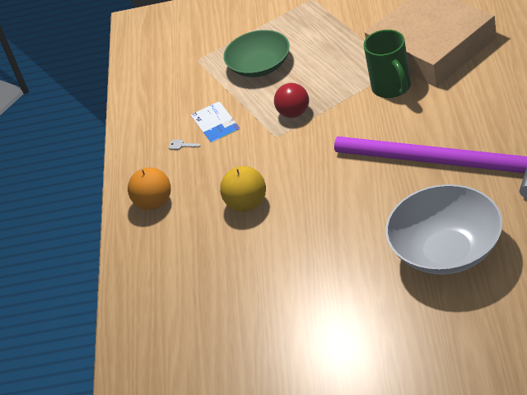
<question>What is the depth value of the spot at pixel (401, 141)? Roughly is fine.</question>
<answer>~2.0 m.</answer>
<question>which is nearer, the spot at pixel (495, 225) or the spot at pixel (457, 14)</question>
<answer>The spot at pixel (495, 225).</answer>
<question>Find the distance between the ball at (291, 100) and the camera. Roughly is fine.</question>
<answer>~2.0 m.</answer>
<question>The bowl at (444, 229) closer than 1 m to the lens? Answer yes or no.</question>
<answer>No.</answer>
<question>Between the ball at (291, 100) and the key at (181, 144), how far is it? Roughly is fine.</question>
<answer>~0.2 m.</answer>
<question>How far from the camera would you say the key at (181, 144) is? Roughly is fine.</question>
<answer>~2.1 m.</answer>
<question>How far back from the lens is the spot at pixel (506, 228)? Roughly is fine.</question>
<answer>~1.8 m.</answer>
<question>Measure how far the spot at pixel (76, 328) and the bowl at (444, 229) are from each other. Roughly is fine.</question>
<answer>~1.3 m.</answer>
